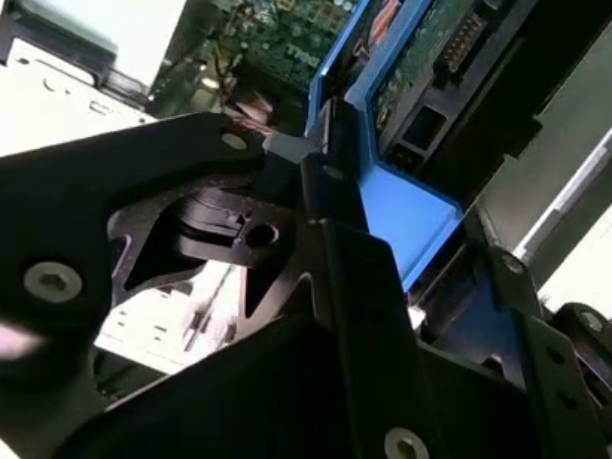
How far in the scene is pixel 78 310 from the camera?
0.069 meters

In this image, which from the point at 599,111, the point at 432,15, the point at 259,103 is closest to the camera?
the point at 432,15

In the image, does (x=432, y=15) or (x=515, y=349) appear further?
(x=432, y=15)

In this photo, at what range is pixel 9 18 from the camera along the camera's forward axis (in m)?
0.304

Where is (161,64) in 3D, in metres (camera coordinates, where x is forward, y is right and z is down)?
(0.323, -0.078, -0.090)

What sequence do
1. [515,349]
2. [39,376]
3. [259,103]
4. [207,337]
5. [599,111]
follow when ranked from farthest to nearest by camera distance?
[207,337] → [259,103] → [599,111] → [515,349] → [39,376]

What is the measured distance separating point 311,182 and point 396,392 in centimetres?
5.3

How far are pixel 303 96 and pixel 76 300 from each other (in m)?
0.344

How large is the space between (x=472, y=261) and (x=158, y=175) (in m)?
0.072

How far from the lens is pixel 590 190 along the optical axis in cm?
32.2

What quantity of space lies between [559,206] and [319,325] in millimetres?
288

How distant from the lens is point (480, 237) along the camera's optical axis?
135 mm

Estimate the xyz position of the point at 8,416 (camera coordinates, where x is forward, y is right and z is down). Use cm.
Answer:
(6.6, -3.2, 2.0)

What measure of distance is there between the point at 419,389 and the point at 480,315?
46 millimetres

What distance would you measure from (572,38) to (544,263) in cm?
25.7

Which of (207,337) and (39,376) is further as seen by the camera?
(207,337)

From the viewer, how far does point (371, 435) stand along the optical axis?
0.066 meters

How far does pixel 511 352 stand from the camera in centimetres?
9.9

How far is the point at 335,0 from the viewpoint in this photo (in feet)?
1.384

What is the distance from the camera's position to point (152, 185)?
0.092m

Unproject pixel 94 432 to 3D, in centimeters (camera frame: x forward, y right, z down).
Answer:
(6.3, -2.2, 2.1)

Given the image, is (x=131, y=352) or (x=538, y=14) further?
(x=131, y=352)

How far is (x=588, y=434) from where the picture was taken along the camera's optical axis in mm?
83
